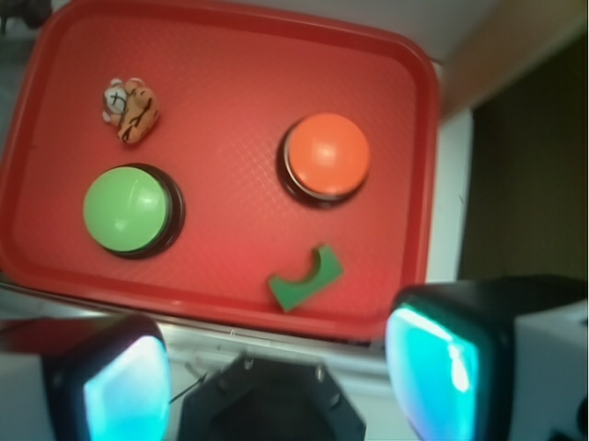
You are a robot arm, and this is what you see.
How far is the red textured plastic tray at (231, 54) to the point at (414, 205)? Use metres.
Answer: 0.234 metres
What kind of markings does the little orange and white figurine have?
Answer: Dark stripes
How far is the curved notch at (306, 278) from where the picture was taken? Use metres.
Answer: 0.276 metres
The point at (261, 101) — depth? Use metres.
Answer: 0.292 metres
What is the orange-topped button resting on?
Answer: The orange-topped button is resting on the red tray.
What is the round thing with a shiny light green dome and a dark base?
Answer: A green push button
